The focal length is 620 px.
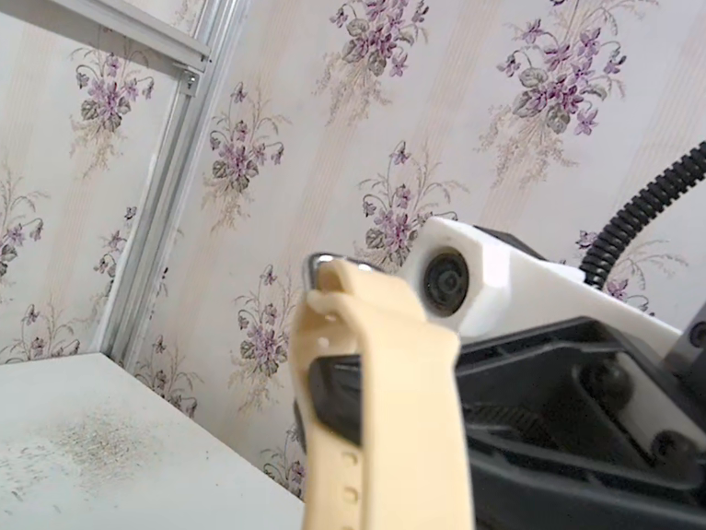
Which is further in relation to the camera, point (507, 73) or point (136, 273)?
point (136, 273)

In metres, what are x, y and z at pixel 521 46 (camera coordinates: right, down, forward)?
(0.171, -0.212, 0.677)

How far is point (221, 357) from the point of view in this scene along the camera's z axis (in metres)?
0.811

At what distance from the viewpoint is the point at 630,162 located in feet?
2.083

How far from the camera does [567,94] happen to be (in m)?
0.659

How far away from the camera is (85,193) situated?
0.734 m

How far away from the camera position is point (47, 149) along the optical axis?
67.0 centimetres

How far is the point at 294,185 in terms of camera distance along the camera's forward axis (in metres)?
0.778

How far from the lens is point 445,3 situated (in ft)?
2.329

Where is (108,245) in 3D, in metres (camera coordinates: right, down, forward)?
(-0.329, -0.023, 0.797)

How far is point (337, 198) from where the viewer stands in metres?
0.754

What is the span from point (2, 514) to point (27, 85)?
0.402 metres

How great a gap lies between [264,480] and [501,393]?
0.585 meters

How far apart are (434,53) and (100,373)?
532 millimetres

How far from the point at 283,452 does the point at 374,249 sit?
0.870ft

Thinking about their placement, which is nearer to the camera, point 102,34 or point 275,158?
point 102,34

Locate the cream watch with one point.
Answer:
(372, 511)

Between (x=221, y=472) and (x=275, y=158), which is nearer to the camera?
(x=221, y=472)
